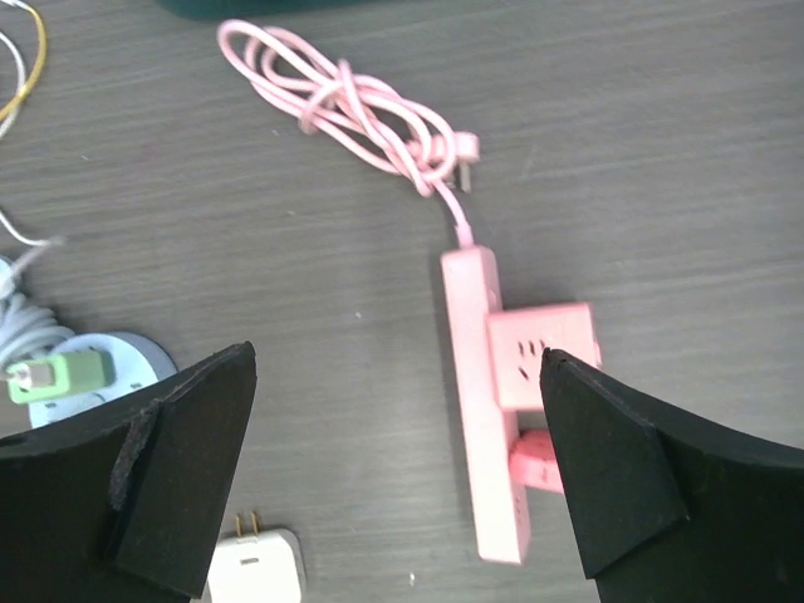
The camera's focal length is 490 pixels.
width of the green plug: 26 mm
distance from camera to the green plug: 300 mm
